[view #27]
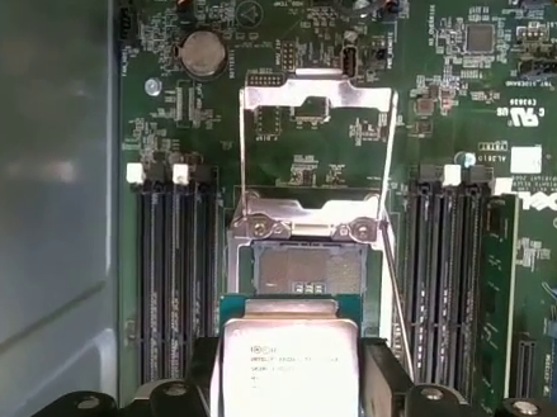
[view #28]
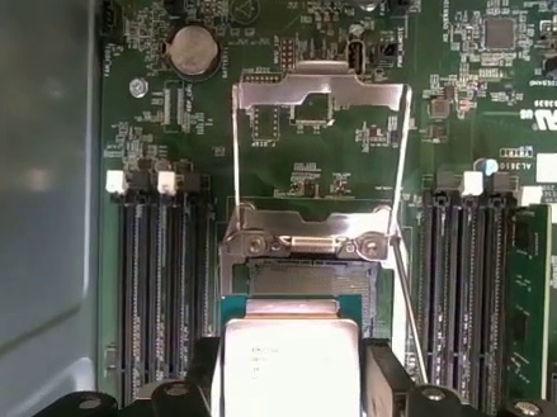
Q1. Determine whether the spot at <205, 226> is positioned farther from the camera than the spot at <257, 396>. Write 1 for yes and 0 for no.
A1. 1

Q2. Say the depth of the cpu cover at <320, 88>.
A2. 0.171 m

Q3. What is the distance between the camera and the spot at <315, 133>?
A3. 0.205 m

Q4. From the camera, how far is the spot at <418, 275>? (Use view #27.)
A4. 0.230 m

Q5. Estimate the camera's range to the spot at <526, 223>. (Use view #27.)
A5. 0.230 m

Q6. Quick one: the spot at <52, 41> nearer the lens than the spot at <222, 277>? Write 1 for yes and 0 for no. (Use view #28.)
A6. 1

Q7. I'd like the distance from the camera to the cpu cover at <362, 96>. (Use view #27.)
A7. 0.195 m

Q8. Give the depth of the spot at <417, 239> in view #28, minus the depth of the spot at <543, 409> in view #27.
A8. 0.072 m

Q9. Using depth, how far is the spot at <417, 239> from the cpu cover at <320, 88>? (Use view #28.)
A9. 0.075 m

